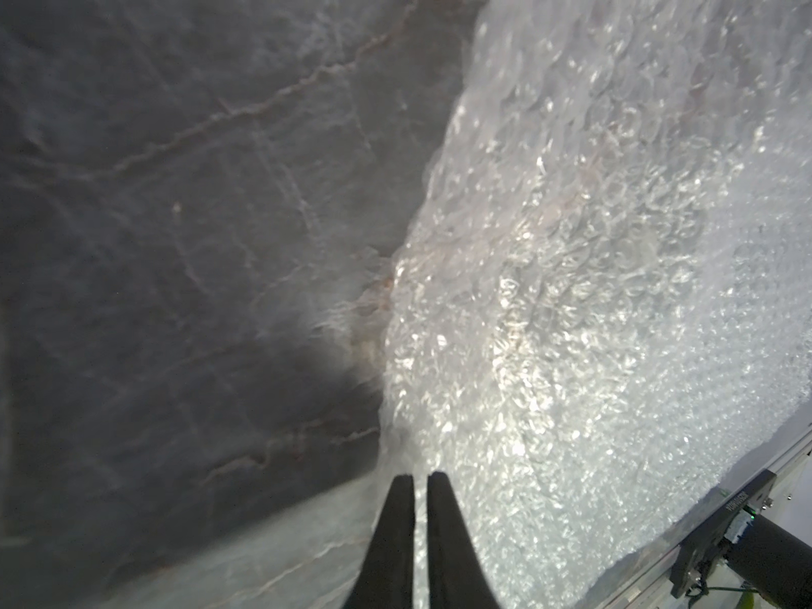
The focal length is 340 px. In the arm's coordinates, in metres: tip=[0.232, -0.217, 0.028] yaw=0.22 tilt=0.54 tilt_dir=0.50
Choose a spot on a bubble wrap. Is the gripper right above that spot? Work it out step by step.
Bubble wrap: pixel (637, 269)
Going straight down, the gripper lands at: (391, 462)
Error right in the picture ≈ 0.078 m
Error up in the picture ≈ 0.052 m
Picture right, in the arm's axes = (cos(yaw), sin(yaw)) = (cos(0.22), sin(0.22)) = (0.976, 0.218)
Picture up, in the arm's axes = (-sin(yaw), cos(yaw)) = (-0.218, 0.976)
Move = error right * picture right + error up * picture up = 0.078 * (0.976, 0.218) + 0.052 * (-0.218, 0.976) = (0.065, 0.068) m
Target = tip + move = (0.232, -0.217) + (0.065, 0.068) = (0.297, -0.149) m
Length of the move = sqrt(0.065^2 + 0.068^2) = 0.094 m
Lined up (within 0.02 m)? 0.094 >= 0.02, so no
